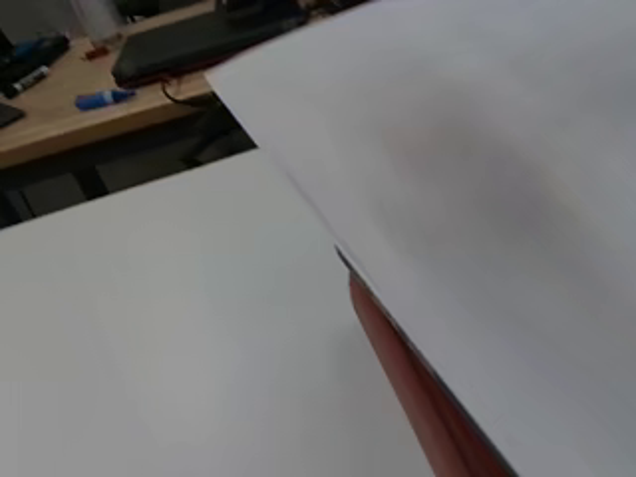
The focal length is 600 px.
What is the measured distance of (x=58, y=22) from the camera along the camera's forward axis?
1.48 m

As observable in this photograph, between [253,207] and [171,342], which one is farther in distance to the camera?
[253,207]

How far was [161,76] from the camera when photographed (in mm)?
1098

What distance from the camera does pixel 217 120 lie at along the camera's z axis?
1050mm

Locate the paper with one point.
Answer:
(477, 167)

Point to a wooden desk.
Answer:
(80, 114)

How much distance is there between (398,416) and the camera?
302mm

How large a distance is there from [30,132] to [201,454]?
92.2 cm

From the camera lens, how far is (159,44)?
1.16 metres

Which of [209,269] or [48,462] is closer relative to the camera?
[48,462]

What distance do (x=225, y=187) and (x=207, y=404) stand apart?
22.0 cm

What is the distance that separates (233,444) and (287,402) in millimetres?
35

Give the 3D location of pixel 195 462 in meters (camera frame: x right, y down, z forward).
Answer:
(-0.064, 0.114, 0.309)

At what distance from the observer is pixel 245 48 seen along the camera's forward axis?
1094mm

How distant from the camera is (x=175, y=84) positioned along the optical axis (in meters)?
1.08

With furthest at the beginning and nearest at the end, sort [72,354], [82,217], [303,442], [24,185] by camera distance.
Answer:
[24,185] → [82,217] → [72,354] → [303,442]

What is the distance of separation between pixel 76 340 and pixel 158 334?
0.06m

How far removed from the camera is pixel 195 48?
1091 millimetres

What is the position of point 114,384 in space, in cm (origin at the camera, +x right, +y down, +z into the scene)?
(-12.3, 8.8, 36.3)
